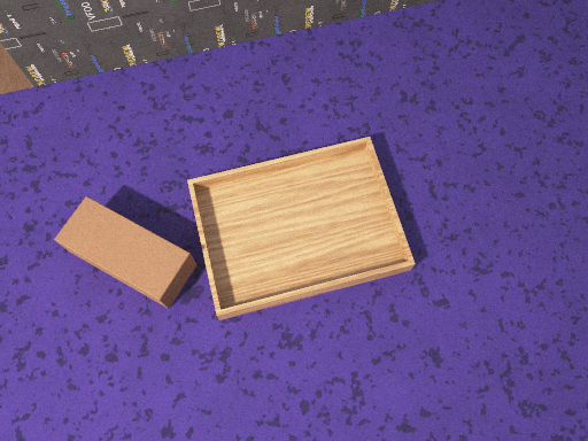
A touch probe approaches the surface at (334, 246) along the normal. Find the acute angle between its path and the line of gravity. 0°.
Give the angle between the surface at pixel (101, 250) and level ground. 0°.
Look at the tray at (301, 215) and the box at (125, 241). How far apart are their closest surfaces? 0.011 m.
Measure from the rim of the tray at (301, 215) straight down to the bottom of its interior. 0.019 m.
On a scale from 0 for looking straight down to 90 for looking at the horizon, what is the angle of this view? 21°.
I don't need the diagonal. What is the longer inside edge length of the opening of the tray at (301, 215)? 0.205 m.
